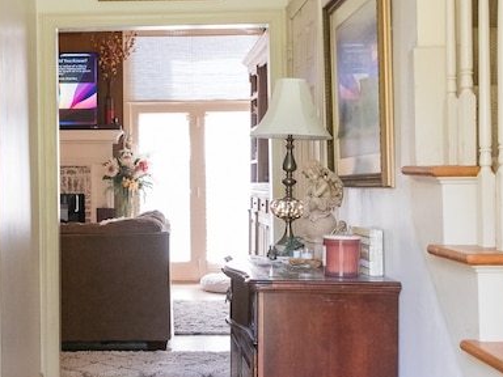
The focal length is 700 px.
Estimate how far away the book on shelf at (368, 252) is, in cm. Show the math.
Endpoints: (368, 228), (369, 276)
Physical size ~ 16.6 cm
Size in pixels = sqrt((369 - 368)**2 + (276 - 228)**2) = 48 px
Depth = focal length * physical size / size in pixels = 700 * 16.6 / 48 = 242.1 cm
